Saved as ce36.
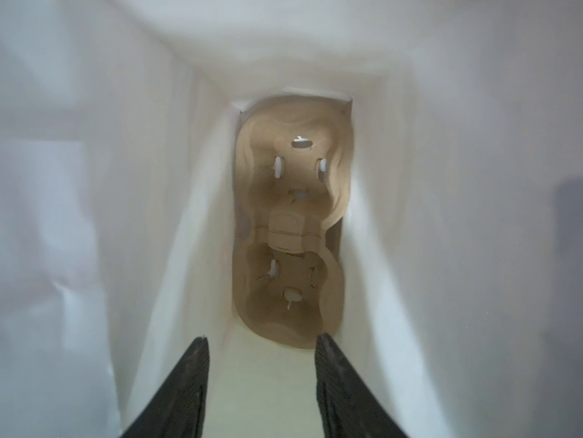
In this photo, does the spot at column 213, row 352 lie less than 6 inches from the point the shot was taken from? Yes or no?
no

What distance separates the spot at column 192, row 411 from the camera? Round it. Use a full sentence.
Seen from the camera, the spot at column 192, row 411 lies at a depth of 3 inches.

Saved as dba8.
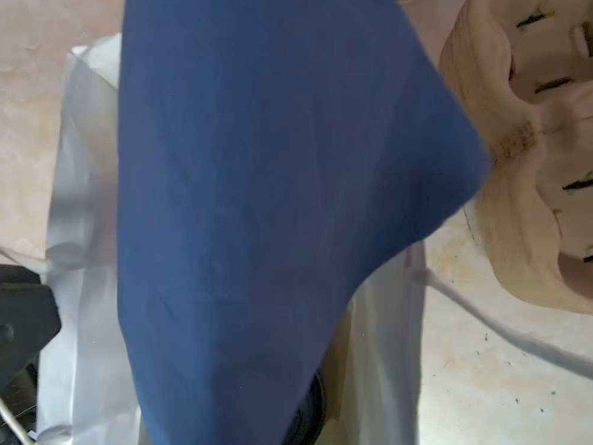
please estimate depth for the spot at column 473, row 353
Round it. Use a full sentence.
From where the picture was taken, the spot at column 473, row 353 is about 15 inches away.

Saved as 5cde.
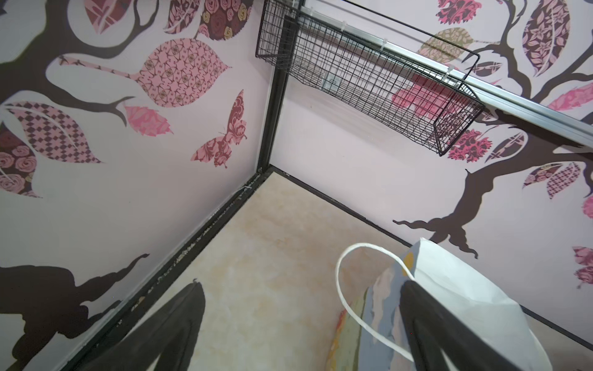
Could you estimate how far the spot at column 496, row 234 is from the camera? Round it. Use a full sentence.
The spot at column 496, row 234 sits 22 inches from the camera.

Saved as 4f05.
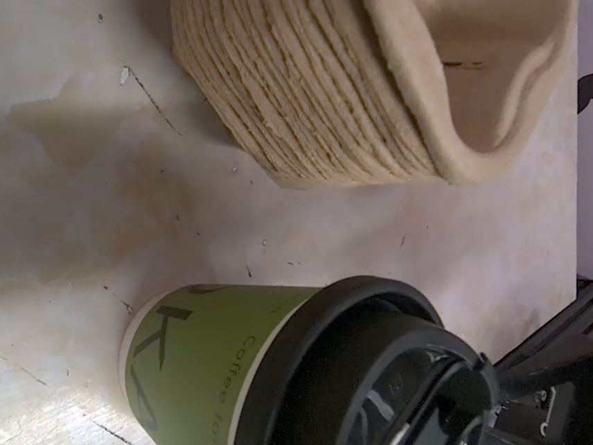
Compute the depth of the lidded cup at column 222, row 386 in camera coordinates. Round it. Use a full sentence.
Seen from the camera, the lidded cup at column 222, row 386 lies at a depth of 5 inches.

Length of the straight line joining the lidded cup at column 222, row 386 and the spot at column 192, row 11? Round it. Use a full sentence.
The estimated distance from the spot at column 192, row 11 to the lidded cup at column 222, row 386 is 4 inches.

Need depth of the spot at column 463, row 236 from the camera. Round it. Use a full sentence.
Seen from the camera, the spot at column 463, row 236 lies at a depth of 15 inches.

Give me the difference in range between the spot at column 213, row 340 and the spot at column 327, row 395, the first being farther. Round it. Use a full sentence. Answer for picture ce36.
The additional distance from the camera to the spot at column 213, row 340, beyond the spot at column 327, row 395, is 5 inches.

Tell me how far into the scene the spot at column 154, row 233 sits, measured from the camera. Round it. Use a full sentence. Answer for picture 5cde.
Relative to the camera, the spot at column 154, row 233 sits at a depth of 15 inches.

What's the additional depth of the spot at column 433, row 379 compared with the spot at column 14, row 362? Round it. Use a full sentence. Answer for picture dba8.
Taking the spot at column 14, row 362 as the reference, the spot at column 433, row 379 is farther away by 11 inches.

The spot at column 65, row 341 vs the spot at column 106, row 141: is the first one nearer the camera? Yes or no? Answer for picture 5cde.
no

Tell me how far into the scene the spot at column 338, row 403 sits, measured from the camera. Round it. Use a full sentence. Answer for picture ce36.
The camera is separated from the spot at column 338, row 403 by 3 inches.

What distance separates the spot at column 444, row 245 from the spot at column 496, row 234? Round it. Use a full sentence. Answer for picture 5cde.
The Euclidean distance from the spot at column 444, row 245 to the spot at column 496, row 234 measures 5 inches.

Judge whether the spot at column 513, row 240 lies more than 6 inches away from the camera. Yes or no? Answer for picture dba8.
yes

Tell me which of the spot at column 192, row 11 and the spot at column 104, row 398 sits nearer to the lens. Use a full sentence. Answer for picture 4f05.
Checking the spot at column 192, row 11 against the spot at column 104, row 398, the one with less depth is the spot at column 192, row 11.

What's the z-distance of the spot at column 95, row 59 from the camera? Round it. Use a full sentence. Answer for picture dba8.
Judging by eye, the spot at column 95, row 59 is 6 inches from the camera.

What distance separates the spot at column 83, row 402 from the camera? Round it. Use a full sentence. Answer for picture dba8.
From the lens, the spot at column 83, row 402 is about 6 inches away.

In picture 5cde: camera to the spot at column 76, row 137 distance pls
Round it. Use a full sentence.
Seen from the camera, the spot at column 76, row 137 lies at a depth of 8 inches.

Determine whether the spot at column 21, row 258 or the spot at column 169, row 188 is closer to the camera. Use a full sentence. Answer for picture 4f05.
Comparing how far the spot at column 21, row 258 and the spot at column 169, row 188 are from the camera, the nearer is the spot at column 21, row 258.

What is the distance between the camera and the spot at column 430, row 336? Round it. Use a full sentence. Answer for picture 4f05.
Looking through the camera, the spot at column 430, row 336 is about 5 inches away.

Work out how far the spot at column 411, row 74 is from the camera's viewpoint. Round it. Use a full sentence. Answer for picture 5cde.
Along the camera's viewing axis, the spot at column 411, row 74 is 18 inches out.

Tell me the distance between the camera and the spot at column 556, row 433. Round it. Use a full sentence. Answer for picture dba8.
Along the camera's viewing axis, the spot at column 556, row 433 is 15 inches out.

